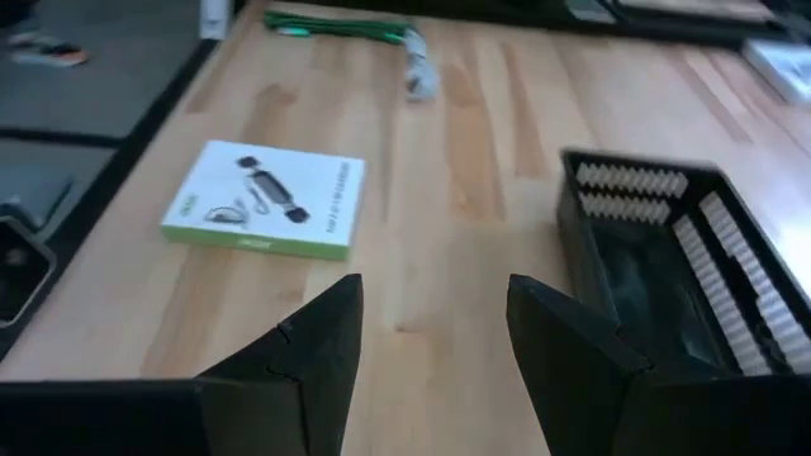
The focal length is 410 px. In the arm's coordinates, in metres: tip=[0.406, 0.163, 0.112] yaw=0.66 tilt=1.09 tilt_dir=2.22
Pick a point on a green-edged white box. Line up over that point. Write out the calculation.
Green-edged white box: pixel (269, 198)
Where the gripper would land: (415, 431)
Offset right in the picture ~ -0.096 m
Offset up in the picture ~ 0.133 m
Picture right, in the arm's axes = (cos(yaw), sin(yaw)) = (cos(0.66), sin(0.66)) = (0.790, 0.613)
Picture up, in the arm's axes = (-sin(yaw), cos(yaw)) = (-0.613, 0.790)
Move = offset right * picture right + offset up * picture up = -0.096 * (0.790, 0.613) + 0.133 * (-0.613, 0.790) = (-0.157, 0.046) m
New position = tip + move = (0.406, 0.163) + (-0.157, 0.046) = (0.249, 0.209) m
Distance to move = sqrt((-0.157)**2 + 0.046**2) = 0.164 m
Lined up already (within 0.02 m)? 0.164 >= 0.02, so no
